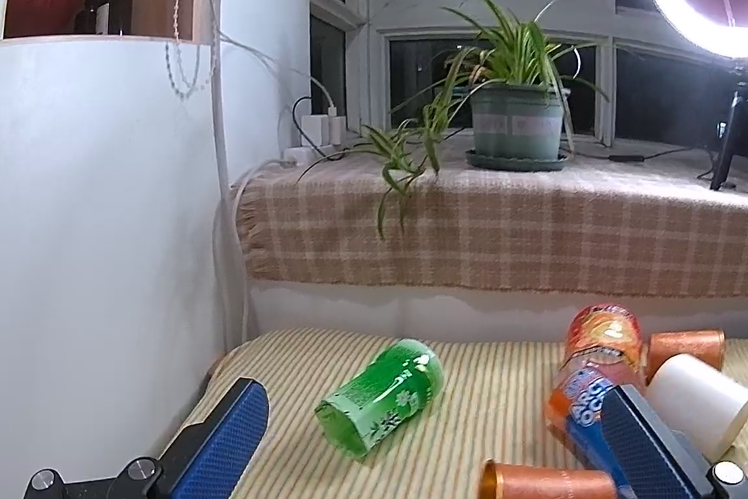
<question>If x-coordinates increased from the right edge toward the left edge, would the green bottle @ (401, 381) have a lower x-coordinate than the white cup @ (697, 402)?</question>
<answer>no</answer>
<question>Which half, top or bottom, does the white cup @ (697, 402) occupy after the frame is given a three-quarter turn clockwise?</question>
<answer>top</answer>
